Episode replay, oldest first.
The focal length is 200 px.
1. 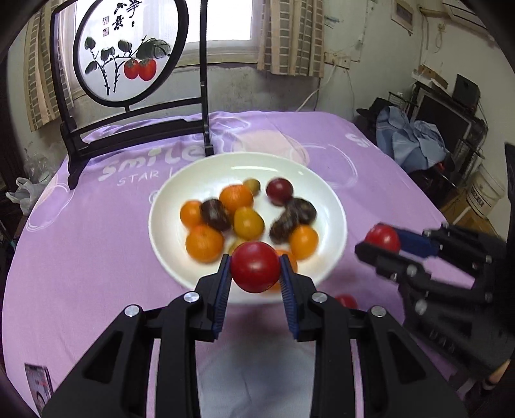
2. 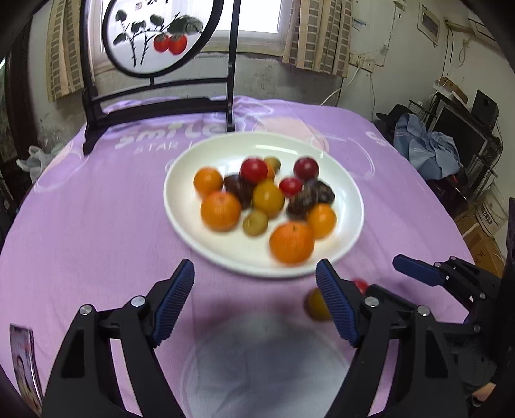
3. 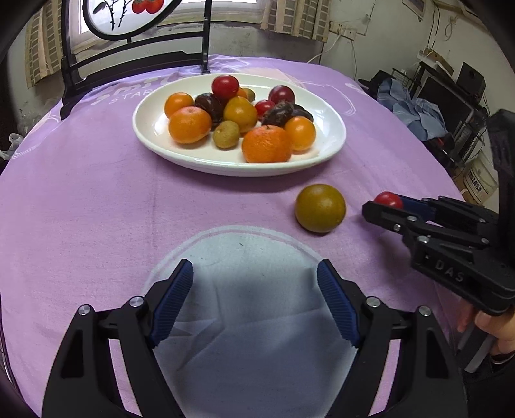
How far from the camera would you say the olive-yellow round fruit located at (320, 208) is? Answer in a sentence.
The olive-yellow round fruit located at (320, 208) is at a depth of 0.130 m.
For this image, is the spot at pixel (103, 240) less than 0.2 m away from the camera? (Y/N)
Y
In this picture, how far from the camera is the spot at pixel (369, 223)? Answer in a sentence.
The image puts the spot at pixel (369, 223) at a depth of 0.165 m.
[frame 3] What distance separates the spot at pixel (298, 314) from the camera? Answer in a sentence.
The camera is separated from the spot at pixel (298, 314) by 0.115 m.
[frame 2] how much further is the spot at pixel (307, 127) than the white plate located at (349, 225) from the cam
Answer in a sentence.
How much farther the spot at pixel (307, 127) is than the white plate located at (349, 225) from the camera: 0.178 m.
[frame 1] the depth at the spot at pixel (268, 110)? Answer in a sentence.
From where the picture was taken, the spot at pixel (268, 110) is about 1.015 m away.
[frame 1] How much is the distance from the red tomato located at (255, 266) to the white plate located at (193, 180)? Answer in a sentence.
The distance of the red tomato located at (255, 266) from the white plate located at (193, 180) is about 0.230 m.
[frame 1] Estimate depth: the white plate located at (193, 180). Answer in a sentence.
The scene depth at the white plate located at (193, 180) is 0.296 m.
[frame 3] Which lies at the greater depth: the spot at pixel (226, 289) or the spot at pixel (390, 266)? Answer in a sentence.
Of the pair the spot at pixel (226, 289) and the spot at pixel (390, 266), the one farther out is the spot at pixel (390, 266).
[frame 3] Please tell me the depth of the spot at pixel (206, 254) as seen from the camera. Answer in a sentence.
The spot at pixel (206, 254) is at a depth of 0.132 m.
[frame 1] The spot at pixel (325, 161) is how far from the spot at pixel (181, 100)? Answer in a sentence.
As the crow flies, the spot at pixel (181, 100) to the spot at pixel (325, 161) is 0.321 m.
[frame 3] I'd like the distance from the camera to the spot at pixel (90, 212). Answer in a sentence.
The estimated depth of the spot at pixel (90, 212) from the camera is 0.134 m.
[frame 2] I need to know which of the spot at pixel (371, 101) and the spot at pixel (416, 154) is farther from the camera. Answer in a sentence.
Given the spot at pixel (371, 101) and the spot at pixel (416, 154), the farther one from the lens is the spot at pixel (371, 101).
